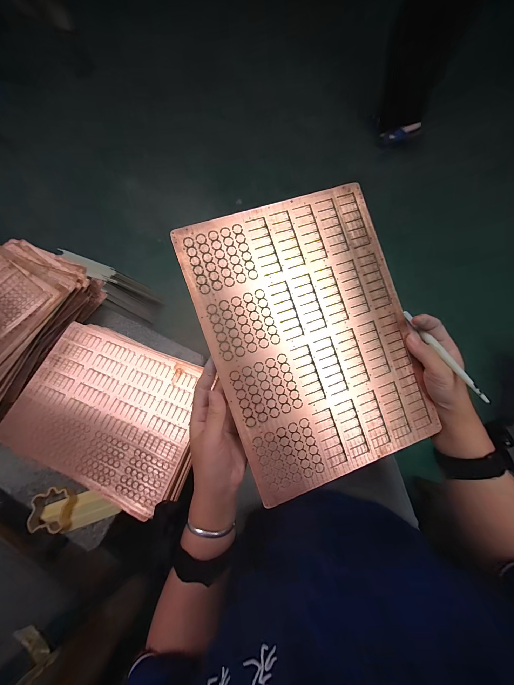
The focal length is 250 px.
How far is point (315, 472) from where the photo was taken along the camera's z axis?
0.293 meters

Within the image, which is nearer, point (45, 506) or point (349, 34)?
point (45, 506)

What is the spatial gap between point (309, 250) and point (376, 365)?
0.164 m

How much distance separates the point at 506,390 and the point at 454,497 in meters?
1.158

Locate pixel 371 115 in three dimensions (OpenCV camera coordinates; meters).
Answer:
(0.695, -1.380, 1.524)

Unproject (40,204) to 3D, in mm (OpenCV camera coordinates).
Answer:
(-1407, -897, 1624)

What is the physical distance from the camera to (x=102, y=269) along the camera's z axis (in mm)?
892

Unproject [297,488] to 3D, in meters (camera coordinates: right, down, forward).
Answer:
(0.047, 0.170, 0.290)

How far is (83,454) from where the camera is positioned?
42.9 cm

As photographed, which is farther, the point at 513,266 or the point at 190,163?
the point at 190,163

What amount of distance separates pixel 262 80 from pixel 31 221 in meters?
1.773

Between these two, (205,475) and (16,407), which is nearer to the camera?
(205,475)

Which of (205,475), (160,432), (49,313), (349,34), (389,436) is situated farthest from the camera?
(349,34)

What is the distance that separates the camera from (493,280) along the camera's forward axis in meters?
1.068

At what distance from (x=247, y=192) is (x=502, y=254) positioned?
1494mm

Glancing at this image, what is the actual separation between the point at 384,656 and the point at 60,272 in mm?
828

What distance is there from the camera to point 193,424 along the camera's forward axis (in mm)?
288

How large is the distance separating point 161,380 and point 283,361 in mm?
280

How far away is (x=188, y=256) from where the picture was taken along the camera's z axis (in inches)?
11.14

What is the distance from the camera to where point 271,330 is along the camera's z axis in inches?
11.54

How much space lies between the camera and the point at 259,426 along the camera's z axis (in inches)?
11.32

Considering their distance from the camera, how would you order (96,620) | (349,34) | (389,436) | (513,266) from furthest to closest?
(349,34), (513,266), (96,620), (389,436)

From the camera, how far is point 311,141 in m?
1.620
